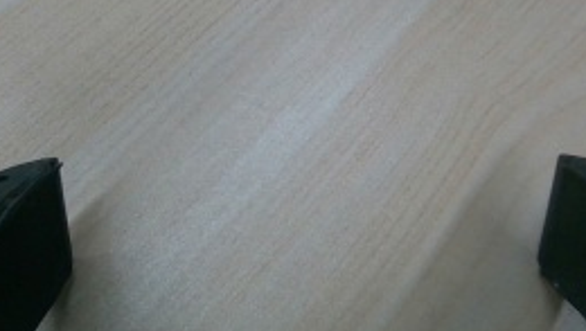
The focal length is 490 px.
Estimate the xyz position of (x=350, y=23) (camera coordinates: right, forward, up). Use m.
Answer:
(0.015, 0.128, 0.037)

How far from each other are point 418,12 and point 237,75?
0.052 m

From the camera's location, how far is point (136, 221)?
102 millimetres

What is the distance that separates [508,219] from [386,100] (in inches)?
1.49

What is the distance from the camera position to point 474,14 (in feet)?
0.433

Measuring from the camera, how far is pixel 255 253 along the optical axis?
101 millimetres

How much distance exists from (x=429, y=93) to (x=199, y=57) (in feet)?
0.188

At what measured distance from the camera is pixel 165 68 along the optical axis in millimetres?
118

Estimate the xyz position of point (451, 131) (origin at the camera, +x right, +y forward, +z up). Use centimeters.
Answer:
(3.7, 11.7, 0.8)

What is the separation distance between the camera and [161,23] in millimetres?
123

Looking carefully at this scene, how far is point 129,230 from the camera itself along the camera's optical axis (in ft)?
0.332

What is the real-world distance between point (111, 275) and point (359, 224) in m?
0.052

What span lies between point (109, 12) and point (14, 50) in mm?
25

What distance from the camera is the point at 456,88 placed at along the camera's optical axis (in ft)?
0.400

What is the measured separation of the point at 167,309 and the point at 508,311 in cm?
6.7

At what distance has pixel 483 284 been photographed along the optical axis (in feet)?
0.338

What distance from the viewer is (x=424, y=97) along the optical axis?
12.0 cm

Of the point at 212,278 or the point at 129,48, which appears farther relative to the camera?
the point at 129,48

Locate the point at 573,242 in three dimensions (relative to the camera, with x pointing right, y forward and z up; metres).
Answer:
(0.047, 0.085, -0.013)
